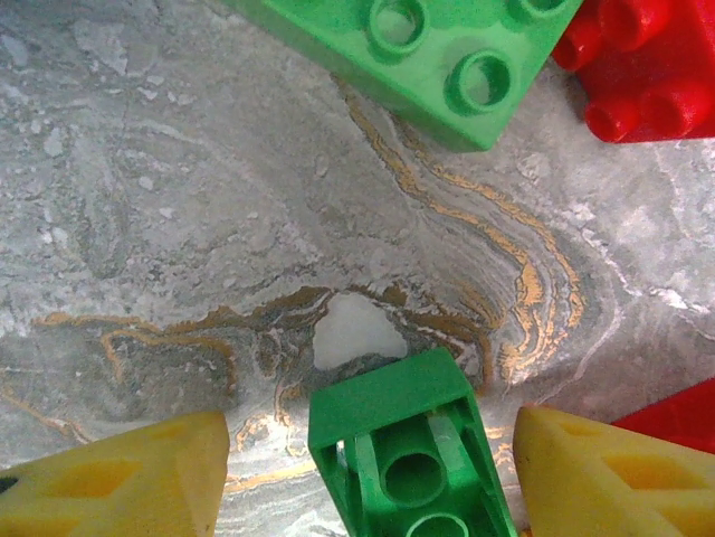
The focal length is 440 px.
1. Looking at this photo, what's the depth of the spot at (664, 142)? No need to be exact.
10 cm.
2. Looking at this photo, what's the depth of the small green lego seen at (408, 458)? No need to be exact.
9 cm.
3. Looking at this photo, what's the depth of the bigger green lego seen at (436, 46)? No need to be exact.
7 cm.
